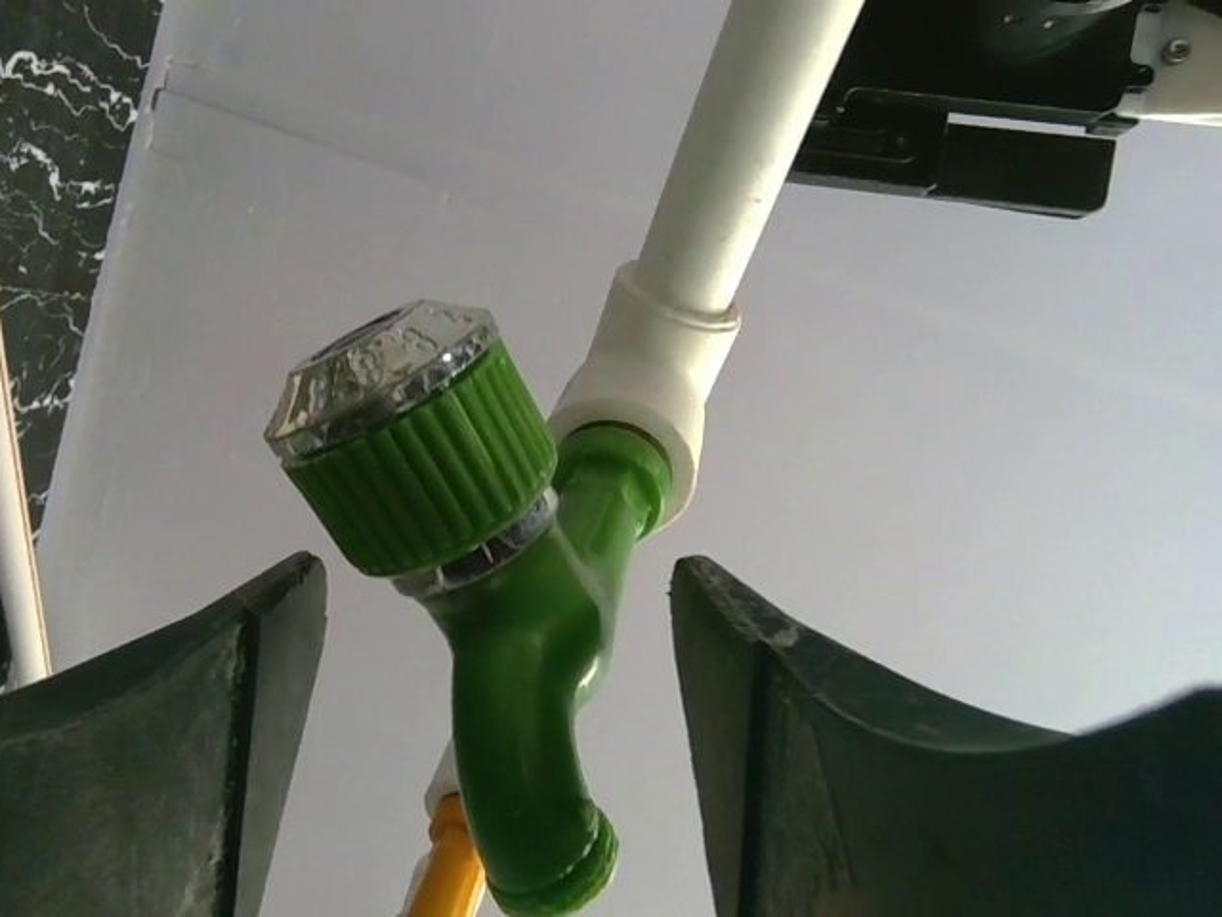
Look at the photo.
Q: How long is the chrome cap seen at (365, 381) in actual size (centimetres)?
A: around 3.4 cm
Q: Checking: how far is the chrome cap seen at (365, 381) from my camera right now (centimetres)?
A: around 10.9 cm
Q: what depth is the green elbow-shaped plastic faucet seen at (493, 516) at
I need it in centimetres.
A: around 11.5 cm
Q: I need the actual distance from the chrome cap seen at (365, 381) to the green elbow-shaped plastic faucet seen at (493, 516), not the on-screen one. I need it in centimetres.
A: around 2.5 cm
